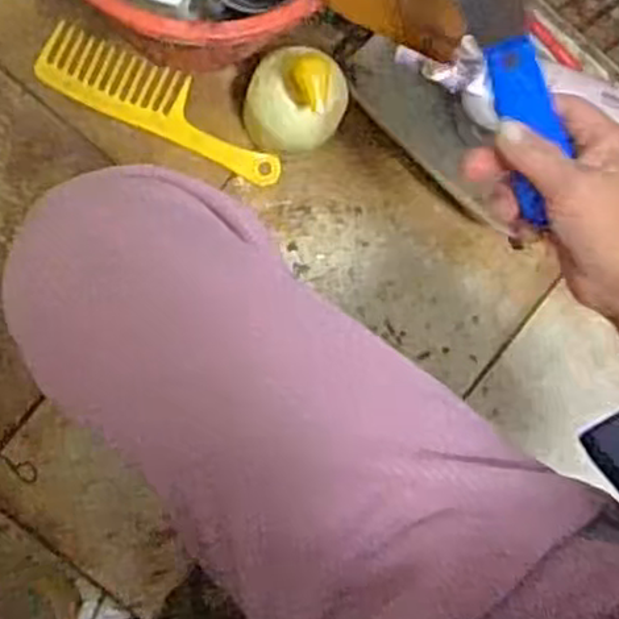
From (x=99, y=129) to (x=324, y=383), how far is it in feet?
1.64

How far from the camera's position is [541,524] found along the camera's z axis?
407mm

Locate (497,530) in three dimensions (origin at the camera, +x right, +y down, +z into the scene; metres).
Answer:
(0.081, 0.095, 0.400)

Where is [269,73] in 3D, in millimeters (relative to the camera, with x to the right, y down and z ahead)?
(-33, -195, 744)

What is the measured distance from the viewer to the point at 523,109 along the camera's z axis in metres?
0.47

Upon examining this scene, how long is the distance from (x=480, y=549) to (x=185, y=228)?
0.20m

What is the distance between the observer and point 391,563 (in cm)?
40.4

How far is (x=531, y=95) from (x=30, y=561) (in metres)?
0.60

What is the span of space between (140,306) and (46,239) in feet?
0.19

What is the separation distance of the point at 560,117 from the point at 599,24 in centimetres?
36.6

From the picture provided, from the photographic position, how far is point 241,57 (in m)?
0.82

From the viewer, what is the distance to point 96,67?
0.83 metres

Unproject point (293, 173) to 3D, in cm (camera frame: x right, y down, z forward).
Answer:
(-1.6, -13.2, 87.5)

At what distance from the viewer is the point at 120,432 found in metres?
0.45

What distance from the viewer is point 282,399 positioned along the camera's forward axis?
0.43m

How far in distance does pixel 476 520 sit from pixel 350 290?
48.2 centimetres

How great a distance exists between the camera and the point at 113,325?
1.460 feet

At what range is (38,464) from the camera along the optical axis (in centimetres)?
82.4
